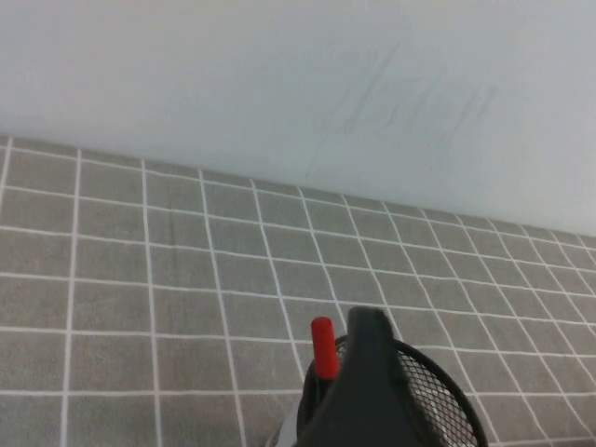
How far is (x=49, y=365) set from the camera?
0.312 metres

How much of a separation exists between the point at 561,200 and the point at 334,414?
631mm

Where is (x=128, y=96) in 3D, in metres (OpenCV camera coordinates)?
(-0.123, -0.102, 0.427)

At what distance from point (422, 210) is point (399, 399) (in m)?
0.529

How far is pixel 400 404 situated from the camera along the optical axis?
7.3 cm

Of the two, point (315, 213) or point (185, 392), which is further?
point (315, 213)

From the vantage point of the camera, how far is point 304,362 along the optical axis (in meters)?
0.380

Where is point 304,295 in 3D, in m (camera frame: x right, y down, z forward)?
(0.009, 0.049, 0.428)

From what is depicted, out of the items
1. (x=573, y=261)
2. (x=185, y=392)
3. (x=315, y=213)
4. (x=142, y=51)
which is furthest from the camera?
(x=573, y=261)

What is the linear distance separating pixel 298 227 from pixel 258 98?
0.114 m

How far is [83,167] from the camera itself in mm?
442

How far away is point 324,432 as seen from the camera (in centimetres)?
6.4

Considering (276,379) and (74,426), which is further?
(276,379)

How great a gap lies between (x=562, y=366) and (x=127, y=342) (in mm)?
360

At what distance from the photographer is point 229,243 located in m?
0.440

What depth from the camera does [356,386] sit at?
0.078 m

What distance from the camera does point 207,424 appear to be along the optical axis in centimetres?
32.1

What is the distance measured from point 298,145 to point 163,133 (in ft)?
0.382

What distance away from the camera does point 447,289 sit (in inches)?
19.79

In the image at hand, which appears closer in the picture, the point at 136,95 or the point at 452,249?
the point at 136,95

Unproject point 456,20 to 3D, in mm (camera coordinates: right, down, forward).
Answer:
(127, -164, 440)

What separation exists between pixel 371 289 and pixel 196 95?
208mm

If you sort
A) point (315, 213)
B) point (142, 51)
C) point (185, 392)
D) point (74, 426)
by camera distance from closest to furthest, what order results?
point (74, 426), point (185, 392), point (142, 51), point (315, 213)
